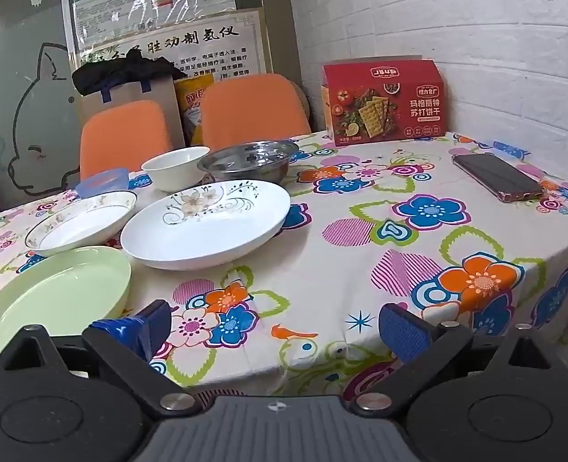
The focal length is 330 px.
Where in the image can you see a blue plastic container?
[101,183]

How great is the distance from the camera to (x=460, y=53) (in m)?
0.50

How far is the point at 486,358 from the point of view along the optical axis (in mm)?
78

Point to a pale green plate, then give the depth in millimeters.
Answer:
[54,294], 282 millimeters

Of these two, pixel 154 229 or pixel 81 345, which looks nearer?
pixel 81 345

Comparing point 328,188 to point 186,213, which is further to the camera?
point 328,188

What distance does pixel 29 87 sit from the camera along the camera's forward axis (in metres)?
1.23

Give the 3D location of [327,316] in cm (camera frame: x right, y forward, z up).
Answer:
(3.0, 22.4, -5.8)

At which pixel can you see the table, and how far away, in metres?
[367, 251], 0.287 metres

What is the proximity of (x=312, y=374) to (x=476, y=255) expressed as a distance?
170mm

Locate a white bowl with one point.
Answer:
(176, 168)

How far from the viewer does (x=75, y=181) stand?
1509 millimetres

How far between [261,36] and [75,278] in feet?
4.74

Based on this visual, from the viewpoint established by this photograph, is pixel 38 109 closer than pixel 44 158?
Yes

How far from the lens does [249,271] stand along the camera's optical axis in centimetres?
28.6

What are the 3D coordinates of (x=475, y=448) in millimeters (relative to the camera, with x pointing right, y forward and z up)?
(31, 39, -35)

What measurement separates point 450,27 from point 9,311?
0.80 meters

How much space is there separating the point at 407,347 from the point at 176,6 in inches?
64.58

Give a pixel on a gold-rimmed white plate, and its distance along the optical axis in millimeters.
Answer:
(82, 224), 433 millimeters

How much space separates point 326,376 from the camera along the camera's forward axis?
0.665 ft

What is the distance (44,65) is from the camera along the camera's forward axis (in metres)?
1.20

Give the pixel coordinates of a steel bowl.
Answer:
(248,160)

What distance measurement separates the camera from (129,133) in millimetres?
1008
